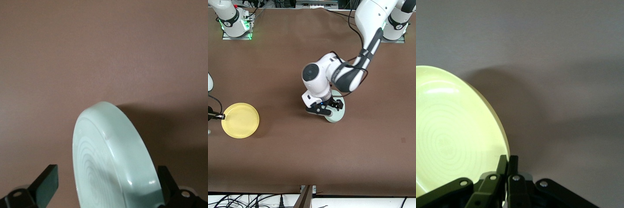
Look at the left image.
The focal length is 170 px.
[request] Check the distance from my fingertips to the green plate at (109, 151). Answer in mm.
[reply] 43 mm
